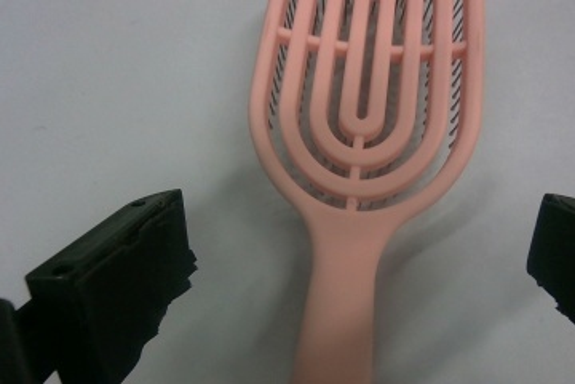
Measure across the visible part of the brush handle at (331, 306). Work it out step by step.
Physical span: about 2.0 cm
Opposite edges: (307, 304), (372, 311)
Apparent span = sqrt((372 - 307)^2 + (311 - 304)^2) = 65 px
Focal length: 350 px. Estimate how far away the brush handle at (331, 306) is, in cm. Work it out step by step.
Depth = focal length * physical span / apparent span = 350 * 2.0 / 65 = 10.8 cm
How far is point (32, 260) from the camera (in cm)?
14.1
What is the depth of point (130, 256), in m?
0.066
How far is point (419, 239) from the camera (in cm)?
13.1
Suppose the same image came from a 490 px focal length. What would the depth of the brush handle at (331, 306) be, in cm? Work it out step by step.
Depth = focal length * physical span / apparent span = 490 * 2.0 / 65 = 15.1 cm
